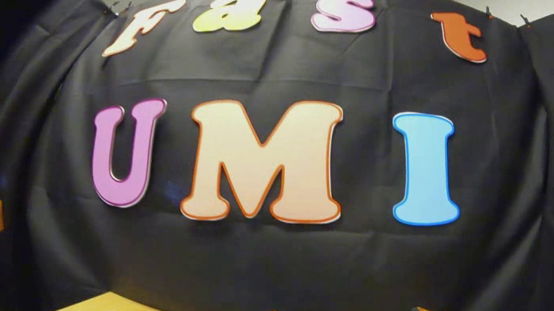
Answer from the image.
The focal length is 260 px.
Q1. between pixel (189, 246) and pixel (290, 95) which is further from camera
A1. pixel (290, 95)

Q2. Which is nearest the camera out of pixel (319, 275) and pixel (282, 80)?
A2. pixel (319, 275)

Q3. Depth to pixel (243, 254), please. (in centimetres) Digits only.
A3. 51.6

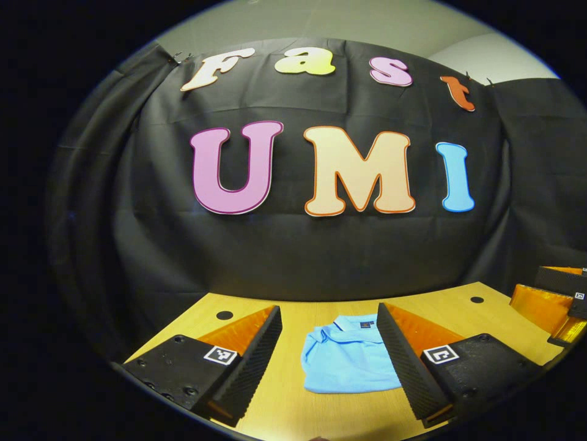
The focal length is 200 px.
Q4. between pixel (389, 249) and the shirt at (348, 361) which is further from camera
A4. pixel (389, 249)

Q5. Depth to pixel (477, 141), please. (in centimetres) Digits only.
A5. 45.8

